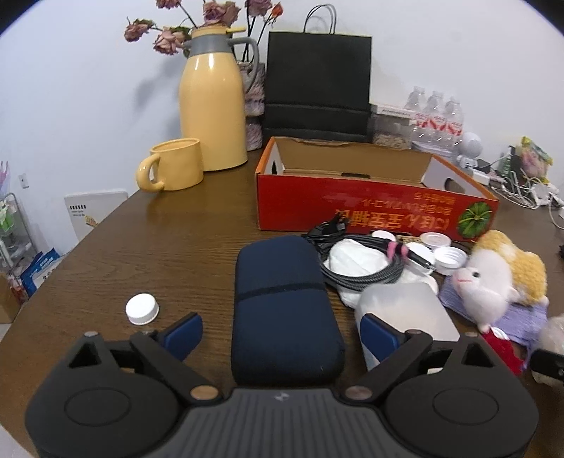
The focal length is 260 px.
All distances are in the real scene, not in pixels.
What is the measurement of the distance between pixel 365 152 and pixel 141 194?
432 millimetres

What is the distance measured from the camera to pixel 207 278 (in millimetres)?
245

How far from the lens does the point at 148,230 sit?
12.59 inches

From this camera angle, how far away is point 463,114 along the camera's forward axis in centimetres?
58.3

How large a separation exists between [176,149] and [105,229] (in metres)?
0.176

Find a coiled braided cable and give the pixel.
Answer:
(367, 268)

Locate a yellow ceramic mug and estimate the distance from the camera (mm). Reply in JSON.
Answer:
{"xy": [176, 169], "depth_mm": 411}

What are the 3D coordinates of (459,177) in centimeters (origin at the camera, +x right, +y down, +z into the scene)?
(30.2, -13.0, 35.7)

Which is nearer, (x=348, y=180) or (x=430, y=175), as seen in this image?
(x=348, y=180)

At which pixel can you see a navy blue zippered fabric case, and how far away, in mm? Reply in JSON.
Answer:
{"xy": [286, 310], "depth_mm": 175}

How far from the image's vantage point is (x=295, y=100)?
0.559 metres

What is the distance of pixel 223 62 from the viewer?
0.404 meters

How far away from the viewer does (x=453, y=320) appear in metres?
0.196

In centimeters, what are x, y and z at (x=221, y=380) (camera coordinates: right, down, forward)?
(-4.2, 8.6, 16.0)

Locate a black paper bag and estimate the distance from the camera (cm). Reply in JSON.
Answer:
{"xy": [317, 81], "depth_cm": 52.5}

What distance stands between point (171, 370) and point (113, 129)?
100.2 centimetres

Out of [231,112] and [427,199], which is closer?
[427,199]

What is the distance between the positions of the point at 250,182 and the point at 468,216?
357 mm

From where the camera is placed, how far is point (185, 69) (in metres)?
0.403

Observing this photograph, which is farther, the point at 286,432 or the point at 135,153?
the point at 135,153

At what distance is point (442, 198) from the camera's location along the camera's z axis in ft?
0.885

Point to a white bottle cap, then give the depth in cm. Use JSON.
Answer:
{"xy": [142, 309], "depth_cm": 19.5}
